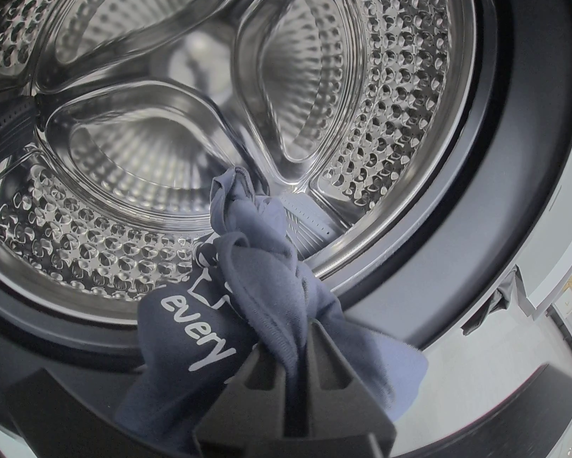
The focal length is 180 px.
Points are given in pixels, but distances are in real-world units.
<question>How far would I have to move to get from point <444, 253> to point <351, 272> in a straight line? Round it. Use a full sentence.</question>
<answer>Point <444, 253> and point <351, 272> sit about 6cm from each other.</answer>
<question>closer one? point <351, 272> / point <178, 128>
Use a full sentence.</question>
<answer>Checking point <351, 272> against point <178, 128>, the one with less depth is point <351, 272>.</answer>
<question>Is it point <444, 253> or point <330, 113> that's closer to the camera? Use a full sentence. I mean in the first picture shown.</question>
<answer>Between point <444, 253> and point <330, 113>, the lens is nearest to point <444, 253>.</answer>
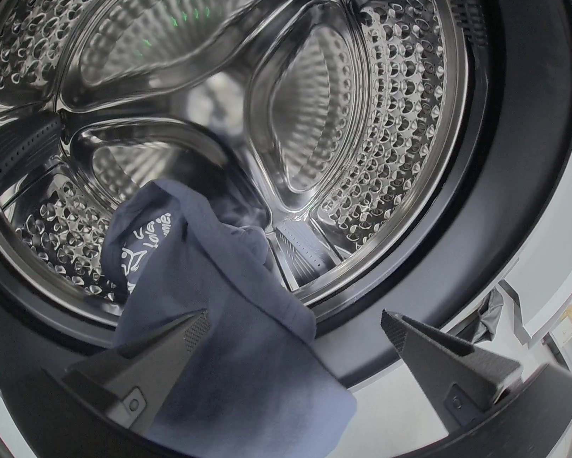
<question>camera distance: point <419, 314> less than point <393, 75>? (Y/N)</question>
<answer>Y.</answer>
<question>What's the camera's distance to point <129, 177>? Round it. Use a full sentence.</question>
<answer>From the lens, point <129, 177> is about 22cm away.</answer>
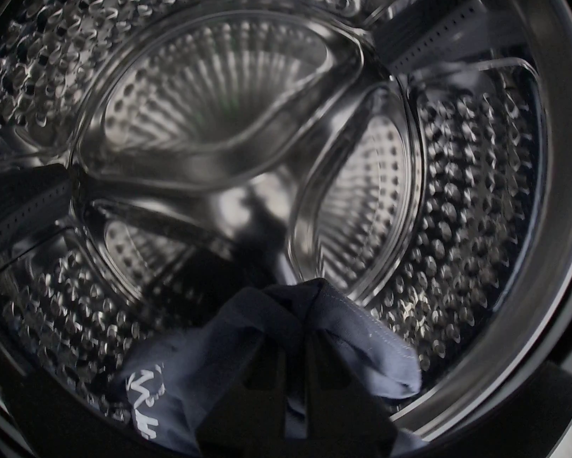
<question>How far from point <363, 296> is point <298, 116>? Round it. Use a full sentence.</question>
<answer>distance from point <298, 116> to point <363, 296> is roughly 29cm</answer>
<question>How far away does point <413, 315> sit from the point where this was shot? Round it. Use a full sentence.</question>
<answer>From the viewpoint of this photo, point <413, 315> is 22cm away.</answer>
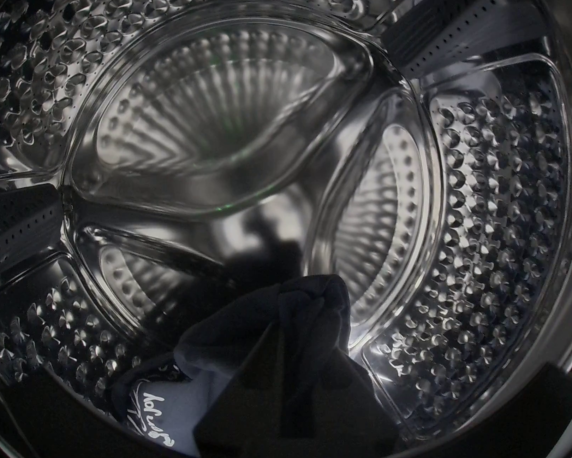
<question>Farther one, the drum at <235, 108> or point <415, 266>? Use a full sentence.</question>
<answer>As for the drum at <235, 108> and point <415, 266>, the farther away is point <415, 266>.</answer>
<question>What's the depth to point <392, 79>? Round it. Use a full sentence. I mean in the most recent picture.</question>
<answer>The range from the camera to point <392, 79> is 16cm.</answer>
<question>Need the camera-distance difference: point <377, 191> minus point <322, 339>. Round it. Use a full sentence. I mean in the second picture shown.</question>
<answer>The depth gap between point <322, 339> and the farther point <377, 191> is 14cm.</answer>
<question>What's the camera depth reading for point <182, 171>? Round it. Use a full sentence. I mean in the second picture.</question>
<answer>The distance between the camera and point <182, 171> comes out to 25cm.</answer>
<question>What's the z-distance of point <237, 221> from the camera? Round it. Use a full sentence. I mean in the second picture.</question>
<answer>The depth of point <237, 221> is 34cm.</answer>
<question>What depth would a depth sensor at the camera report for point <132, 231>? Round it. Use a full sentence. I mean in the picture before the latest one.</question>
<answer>In camera coordinates, point <132, 231> has a depth of 19cm.</answer>
